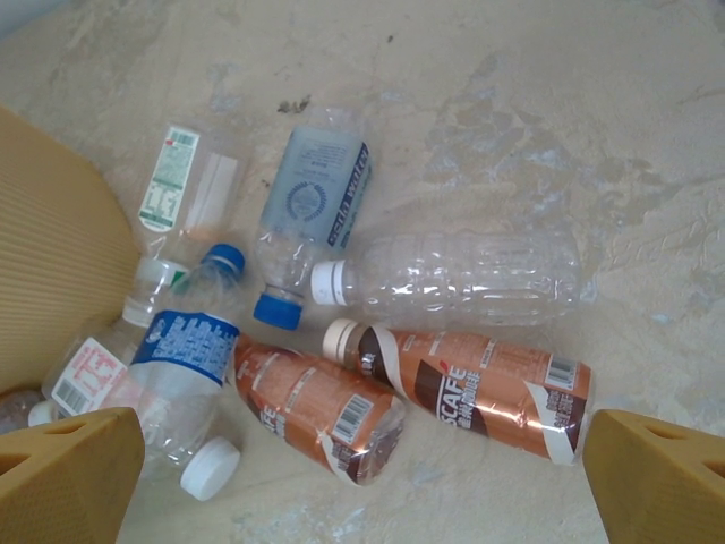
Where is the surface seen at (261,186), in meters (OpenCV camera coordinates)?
(-0.084, -0.071, 0.381)

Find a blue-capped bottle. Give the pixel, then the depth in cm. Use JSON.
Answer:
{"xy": [313, 210], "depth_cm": 30.1}

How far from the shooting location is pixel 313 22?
407mm

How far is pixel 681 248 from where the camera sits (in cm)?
28.8

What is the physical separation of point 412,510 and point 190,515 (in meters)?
0.167

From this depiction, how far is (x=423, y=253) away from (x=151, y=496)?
0.282 metres

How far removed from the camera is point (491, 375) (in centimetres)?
24.5

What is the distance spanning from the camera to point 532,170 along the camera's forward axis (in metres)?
0.324

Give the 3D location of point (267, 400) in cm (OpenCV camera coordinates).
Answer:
(-5.7, 8.2, 27.8)

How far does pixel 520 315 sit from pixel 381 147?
0.179 m

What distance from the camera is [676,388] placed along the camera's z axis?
271 mm

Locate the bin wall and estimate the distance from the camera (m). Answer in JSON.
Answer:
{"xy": [45, 261], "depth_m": 0.295}

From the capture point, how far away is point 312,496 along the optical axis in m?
0.311

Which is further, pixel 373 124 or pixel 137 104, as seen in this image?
pixel 137 104

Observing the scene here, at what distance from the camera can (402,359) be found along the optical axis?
274mm

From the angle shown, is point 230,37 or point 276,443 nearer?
point 276,443

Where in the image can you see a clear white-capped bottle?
[452,278]

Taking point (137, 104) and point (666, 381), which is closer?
point (666, 381)

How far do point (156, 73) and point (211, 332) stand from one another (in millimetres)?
303

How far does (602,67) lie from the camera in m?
0.328
